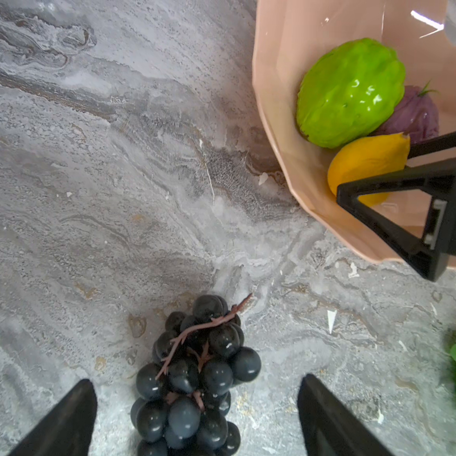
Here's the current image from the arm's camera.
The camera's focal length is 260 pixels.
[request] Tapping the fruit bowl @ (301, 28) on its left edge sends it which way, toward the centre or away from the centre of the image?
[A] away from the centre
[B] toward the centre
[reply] A
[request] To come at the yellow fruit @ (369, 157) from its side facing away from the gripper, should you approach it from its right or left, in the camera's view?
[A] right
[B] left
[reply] A
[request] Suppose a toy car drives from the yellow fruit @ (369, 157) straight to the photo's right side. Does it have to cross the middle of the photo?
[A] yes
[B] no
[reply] B
